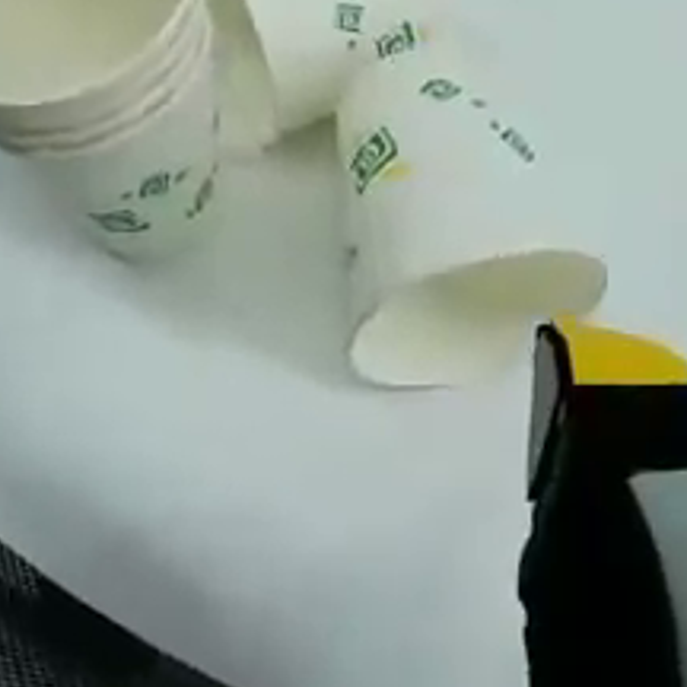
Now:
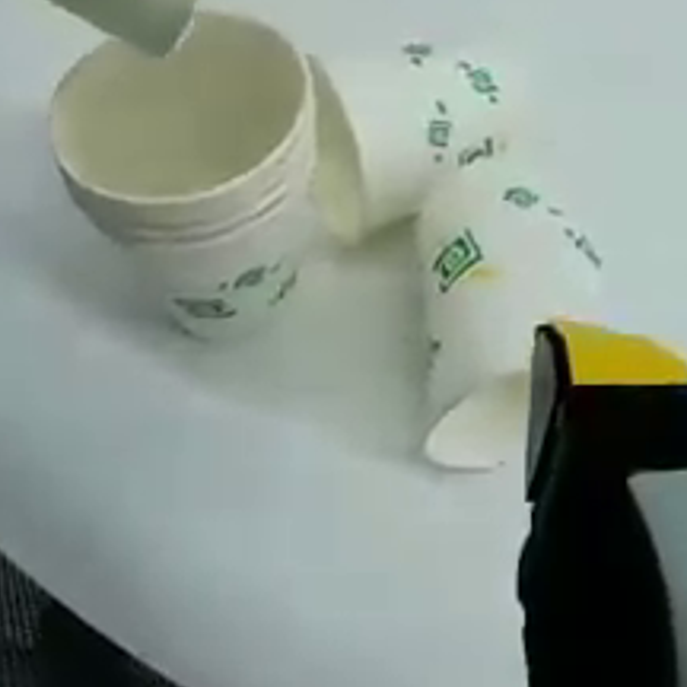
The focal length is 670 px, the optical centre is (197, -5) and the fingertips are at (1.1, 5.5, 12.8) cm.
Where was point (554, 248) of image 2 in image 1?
[478, 142]
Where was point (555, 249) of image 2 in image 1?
[479, 143]
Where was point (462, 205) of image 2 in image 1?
[379, 100]
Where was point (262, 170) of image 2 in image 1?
[139, 61]
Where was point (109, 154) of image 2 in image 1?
out of view
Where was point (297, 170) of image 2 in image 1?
[184, 62]
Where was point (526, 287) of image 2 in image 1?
[447, 186]
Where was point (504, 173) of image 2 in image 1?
[423, 64]
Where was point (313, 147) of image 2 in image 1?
[207, 39]
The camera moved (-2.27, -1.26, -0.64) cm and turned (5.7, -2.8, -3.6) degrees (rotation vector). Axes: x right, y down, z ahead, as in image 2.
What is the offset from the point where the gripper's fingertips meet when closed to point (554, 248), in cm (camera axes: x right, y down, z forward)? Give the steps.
In image 1: (478, 142)
Lens distortion: too large to triangulate
Depth ≈ 16.0 cm
Right of the camera ≈ 10.1 cm
Down from the camera ≈ 7.1 cm
From the fingertips = (right, down, depth) - fingertips = (10.1, 7.1, 16.0) - (1.1, 5.5, 12.8) = (9.0, 1.6, 3.2) cm
If I closed now, would that point be between the fingertips? no
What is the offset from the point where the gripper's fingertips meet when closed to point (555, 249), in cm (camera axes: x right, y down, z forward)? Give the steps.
In image 1: (479, 143)
Lens distortion: too large to triangulate
Depth ≈ 15.9 cm
Right of the camera ≈ 10.0 cm
Down from the camera ≈ 7.1 cm
From the fingertips = (right, down, depth) - fingertips = (10.0, 7.1, 15.9) - (1.1, 5.5, 12.8) = (8.9, 1.6, 3.1) cm
If I closed now, would that point be between the fingertips? no
